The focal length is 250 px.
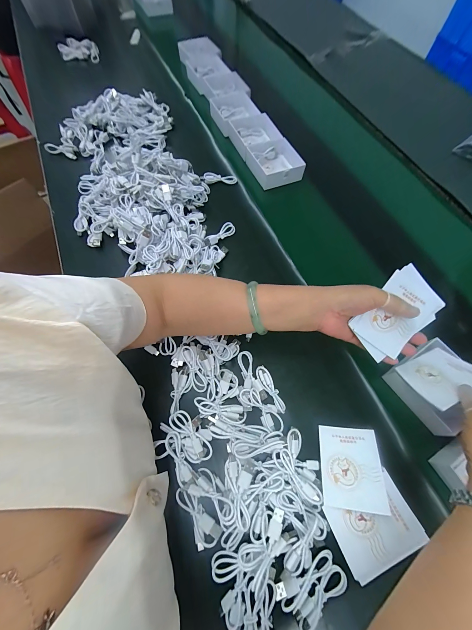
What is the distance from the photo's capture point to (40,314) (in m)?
0.161

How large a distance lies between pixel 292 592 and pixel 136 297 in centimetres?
36.3

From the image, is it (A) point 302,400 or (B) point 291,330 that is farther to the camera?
(A) point 302,400

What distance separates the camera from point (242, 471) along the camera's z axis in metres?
0.296

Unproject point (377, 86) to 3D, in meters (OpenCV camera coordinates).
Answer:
(0.521, -0.833, 0.905)

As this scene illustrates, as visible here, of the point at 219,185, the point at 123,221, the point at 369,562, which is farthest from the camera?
the point at 219,185

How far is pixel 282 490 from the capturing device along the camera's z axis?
11.58 inches

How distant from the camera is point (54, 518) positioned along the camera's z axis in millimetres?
155

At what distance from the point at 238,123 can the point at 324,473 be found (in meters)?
0.749

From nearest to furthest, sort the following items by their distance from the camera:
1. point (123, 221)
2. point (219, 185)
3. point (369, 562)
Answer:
point (369, 562) → point (123, 221) → point (219, 185)

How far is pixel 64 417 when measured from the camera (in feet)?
0.582

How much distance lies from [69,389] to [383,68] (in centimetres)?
132.2

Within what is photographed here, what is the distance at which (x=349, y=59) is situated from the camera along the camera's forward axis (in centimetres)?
84.6

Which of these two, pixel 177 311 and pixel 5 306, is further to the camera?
pixel 177 311

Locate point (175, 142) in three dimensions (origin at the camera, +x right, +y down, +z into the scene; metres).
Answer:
(-0.147, -0.418, 0.606)

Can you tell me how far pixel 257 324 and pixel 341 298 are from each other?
103mm

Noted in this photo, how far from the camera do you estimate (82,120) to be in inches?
23.12

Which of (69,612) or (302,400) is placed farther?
(302,400)

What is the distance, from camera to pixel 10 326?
0.148 m

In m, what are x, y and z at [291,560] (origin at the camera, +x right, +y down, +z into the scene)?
(0.061, 0.270, 0.264)

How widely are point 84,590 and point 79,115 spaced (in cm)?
82.5

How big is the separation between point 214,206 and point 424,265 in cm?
73.6

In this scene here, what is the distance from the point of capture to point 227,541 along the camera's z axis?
0.284 meters
